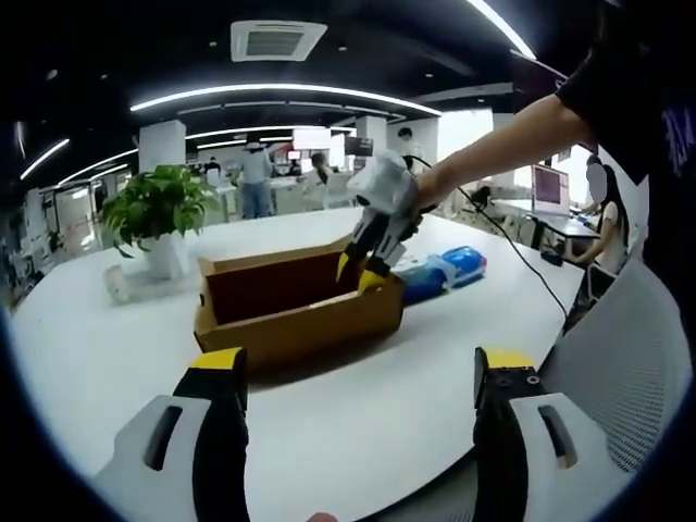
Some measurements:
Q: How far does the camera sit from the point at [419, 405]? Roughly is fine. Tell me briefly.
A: Somewhere near 0.2 meters.
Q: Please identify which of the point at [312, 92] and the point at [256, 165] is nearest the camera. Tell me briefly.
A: The point at [256, 165] is nearer.
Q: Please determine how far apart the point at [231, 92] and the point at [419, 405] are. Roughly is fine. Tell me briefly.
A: They're about 5.5 meters apart.
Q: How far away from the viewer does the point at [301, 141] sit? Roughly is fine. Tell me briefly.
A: The depth is 3.2 meters.
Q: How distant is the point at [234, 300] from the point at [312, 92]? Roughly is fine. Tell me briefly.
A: Straight line: 5.5 meters.
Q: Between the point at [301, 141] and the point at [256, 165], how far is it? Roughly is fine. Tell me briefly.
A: The distance is about 1.1 meters.
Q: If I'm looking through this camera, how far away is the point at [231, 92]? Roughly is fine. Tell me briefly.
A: 3.4 meters or so.
